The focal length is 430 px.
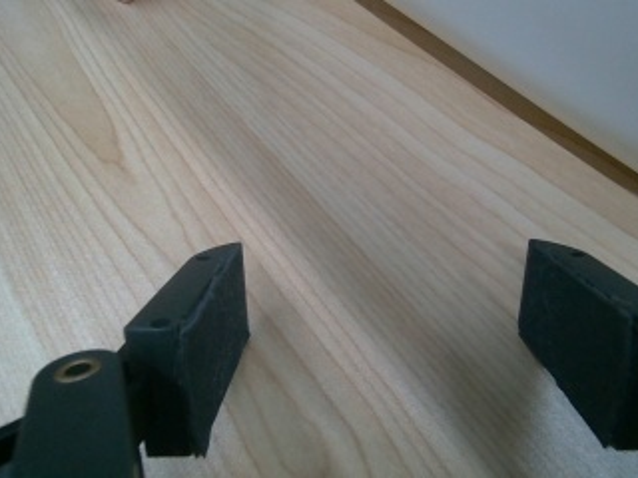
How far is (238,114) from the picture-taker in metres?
0.144

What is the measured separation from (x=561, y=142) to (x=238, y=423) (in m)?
0.122

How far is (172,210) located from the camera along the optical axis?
126 millimetres

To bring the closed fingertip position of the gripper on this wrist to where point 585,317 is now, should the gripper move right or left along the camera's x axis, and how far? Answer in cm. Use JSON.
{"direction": "right", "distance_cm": 2.8}

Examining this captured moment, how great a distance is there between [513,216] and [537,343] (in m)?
0.043

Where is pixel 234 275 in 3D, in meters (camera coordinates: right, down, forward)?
(-0.016, 0.007, 0.085)

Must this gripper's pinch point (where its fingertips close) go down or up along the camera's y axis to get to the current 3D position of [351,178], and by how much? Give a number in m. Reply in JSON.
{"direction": "up", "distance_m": 0.025}

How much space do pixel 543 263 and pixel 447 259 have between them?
0.033m

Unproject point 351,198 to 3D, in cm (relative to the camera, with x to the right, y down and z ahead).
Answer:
(1.0, -1.2, 12.4)

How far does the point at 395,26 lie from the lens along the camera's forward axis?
6.45 inches

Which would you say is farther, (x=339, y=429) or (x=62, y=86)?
(x=62, y=86)

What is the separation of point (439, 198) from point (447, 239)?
14mm

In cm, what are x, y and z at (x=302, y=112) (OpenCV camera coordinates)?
(-0.5, -4.2, 14.3)

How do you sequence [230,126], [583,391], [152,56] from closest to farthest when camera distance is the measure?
[583,391] → [230,126] → [152,56]

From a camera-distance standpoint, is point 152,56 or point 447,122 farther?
point 152,56

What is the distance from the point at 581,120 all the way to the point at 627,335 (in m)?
0.080

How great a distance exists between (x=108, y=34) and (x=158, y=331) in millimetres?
153

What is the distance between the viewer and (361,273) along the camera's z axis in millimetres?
112

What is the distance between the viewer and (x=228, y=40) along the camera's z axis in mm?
164

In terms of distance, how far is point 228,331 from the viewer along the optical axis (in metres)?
0.080

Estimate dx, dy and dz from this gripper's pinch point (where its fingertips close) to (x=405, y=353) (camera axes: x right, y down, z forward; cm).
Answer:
(0.4, 2.0, -1.1)

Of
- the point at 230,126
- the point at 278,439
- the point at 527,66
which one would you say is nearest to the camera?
the point at 278,439

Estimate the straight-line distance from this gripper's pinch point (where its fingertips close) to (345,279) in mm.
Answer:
10

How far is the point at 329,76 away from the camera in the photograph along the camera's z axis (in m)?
0.151

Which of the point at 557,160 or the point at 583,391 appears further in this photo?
the point at 557,160

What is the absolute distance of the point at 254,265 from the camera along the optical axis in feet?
0.379

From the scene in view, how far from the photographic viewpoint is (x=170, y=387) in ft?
0.204
